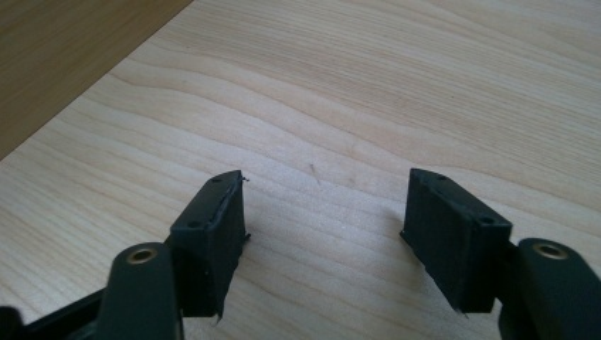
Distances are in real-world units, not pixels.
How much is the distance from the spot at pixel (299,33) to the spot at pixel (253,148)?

Approximately 3.0 inches.

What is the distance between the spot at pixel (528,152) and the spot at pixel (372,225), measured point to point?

Approximately 2.9 inches.

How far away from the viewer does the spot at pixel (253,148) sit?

Approximately 4.9 inches.

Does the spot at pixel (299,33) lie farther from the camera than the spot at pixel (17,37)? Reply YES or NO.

YES.

